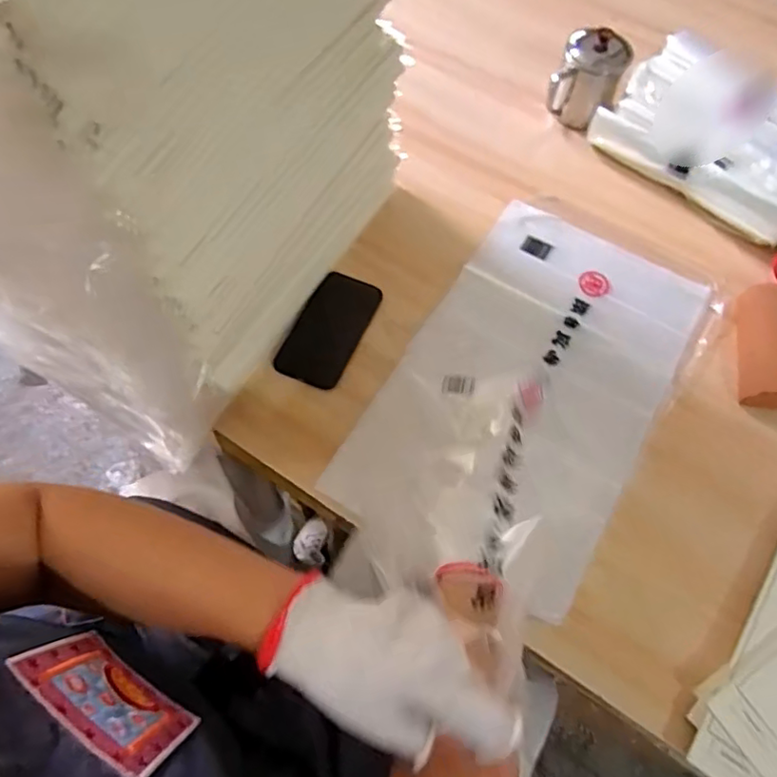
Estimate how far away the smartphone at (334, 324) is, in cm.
68.6
